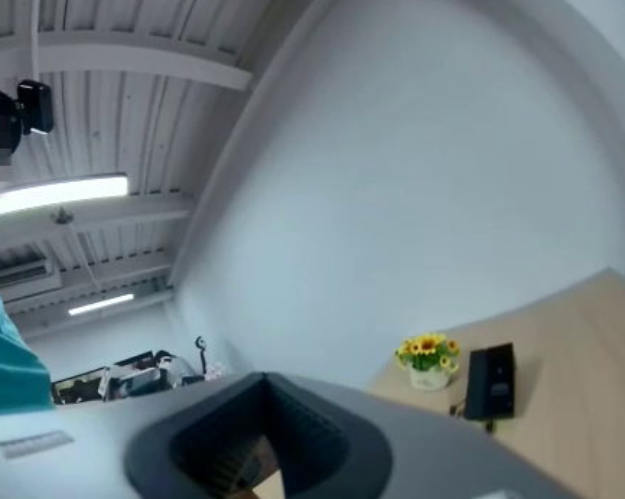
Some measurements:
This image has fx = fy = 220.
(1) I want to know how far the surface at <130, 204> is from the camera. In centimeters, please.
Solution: 171.3 centimeters
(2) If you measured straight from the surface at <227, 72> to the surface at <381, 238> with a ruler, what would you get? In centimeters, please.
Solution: 131.0 centimeters
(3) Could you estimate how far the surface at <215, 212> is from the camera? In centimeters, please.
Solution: 199.6 centimeters
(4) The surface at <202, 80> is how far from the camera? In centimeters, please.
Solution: 102.8 centimeters
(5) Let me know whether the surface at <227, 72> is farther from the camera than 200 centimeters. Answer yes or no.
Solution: no
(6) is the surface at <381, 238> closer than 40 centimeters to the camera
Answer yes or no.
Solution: no
